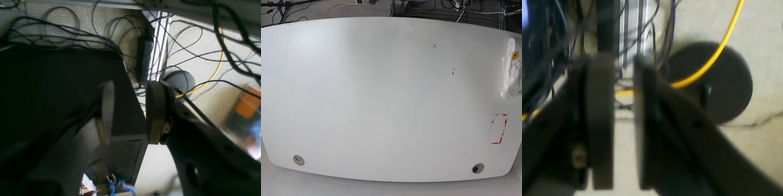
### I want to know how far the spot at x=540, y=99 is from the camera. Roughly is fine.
64cm

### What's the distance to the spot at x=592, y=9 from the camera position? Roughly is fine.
68cm

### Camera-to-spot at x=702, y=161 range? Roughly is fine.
7cm

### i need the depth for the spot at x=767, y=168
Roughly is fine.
84cm

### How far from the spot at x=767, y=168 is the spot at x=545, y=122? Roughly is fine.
84cm

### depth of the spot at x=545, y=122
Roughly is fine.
8cm

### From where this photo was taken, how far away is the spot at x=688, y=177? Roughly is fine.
8cm

